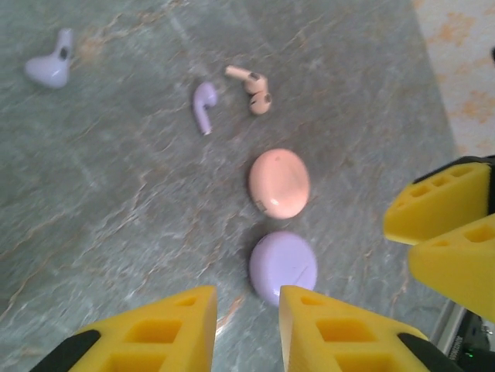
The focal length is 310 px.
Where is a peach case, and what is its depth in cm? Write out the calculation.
Location: (279, 177)
Edges: (279, 149), (279, 218)
Apparent size = 218 - 149 = 69 px
Physical size: about 4.7 cm
Distance = focal length * physical size / apparent size = 310 * 4.7 / 69 = 21.1 cm
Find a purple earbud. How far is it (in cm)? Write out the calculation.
Location: (205, 94)
Edges: (205, 82), (205, 135)
Apparent size = 135 - 82 = 53 px
Physical size: about 3.3 cm
Distance = focal length * physical size / apparent size = 310 * 3.3 / 53 = 19.3 cm
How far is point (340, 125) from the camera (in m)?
0.302
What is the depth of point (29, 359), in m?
0.124
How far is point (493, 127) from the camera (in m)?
0.536
